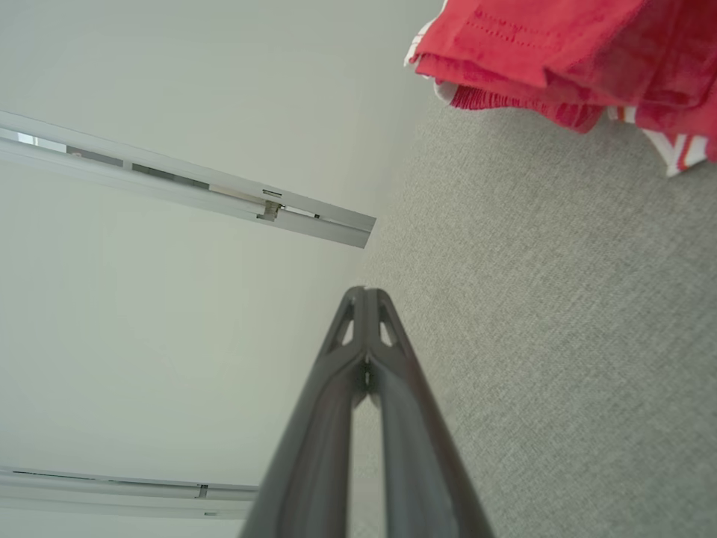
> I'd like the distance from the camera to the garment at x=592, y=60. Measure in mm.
I'd estimate 96 millimetres.
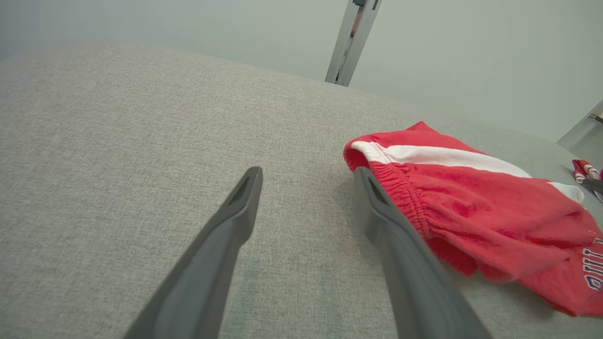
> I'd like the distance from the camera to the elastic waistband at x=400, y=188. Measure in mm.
I'd estimate 132 millimetres.
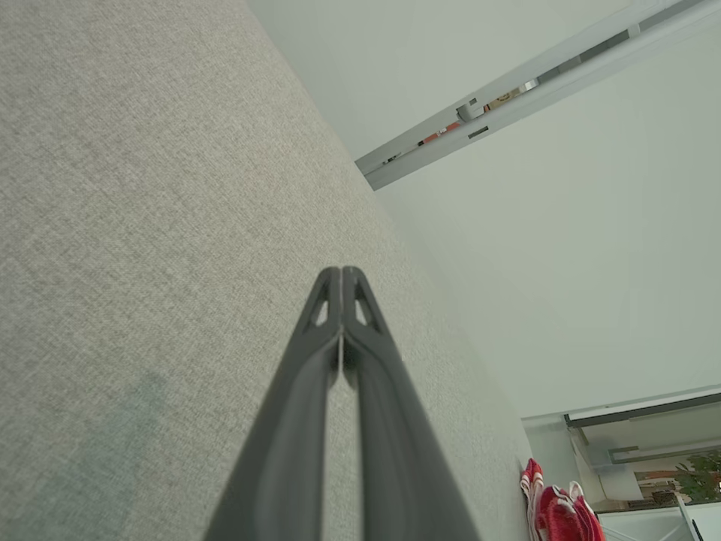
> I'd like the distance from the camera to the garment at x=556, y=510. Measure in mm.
I'd estimate 457 millimetres.
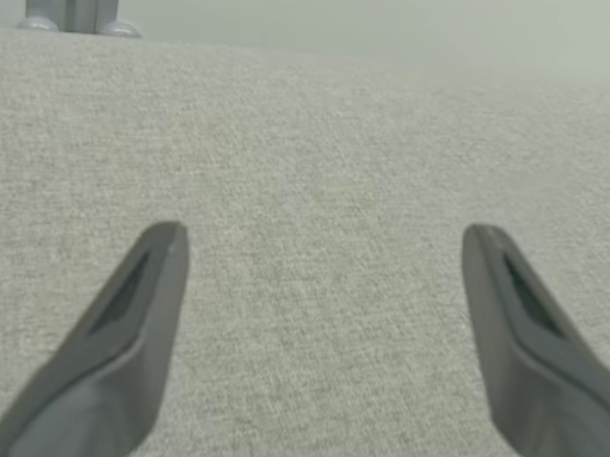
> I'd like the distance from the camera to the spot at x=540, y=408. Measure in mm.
I'd estimate 75 millimetres.
